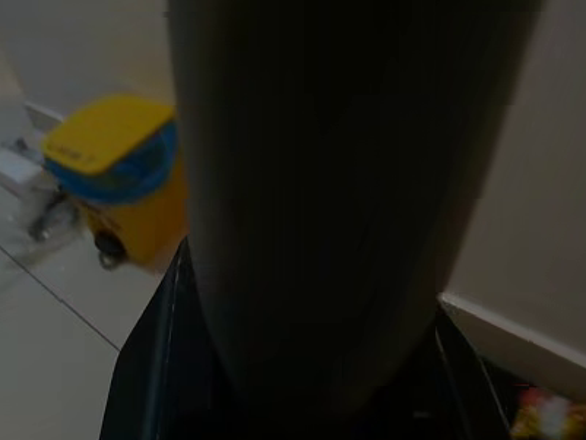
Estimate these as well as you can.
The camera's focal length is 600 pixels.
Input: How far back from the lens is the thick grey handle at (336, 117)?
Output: ~5.1 centimeters
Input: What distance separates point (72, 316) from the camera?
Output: ~94.7 centimeters
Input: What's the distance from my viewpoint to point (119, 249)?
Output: ~100.8 centimeters
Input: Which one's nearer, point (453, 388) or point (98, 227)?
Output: Point (453, 388)
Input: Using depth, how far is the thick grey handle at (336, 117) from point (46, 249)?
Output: ~111.6 centimeters
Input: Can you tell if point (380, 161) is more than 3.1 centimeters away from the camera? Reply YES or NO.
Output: YES
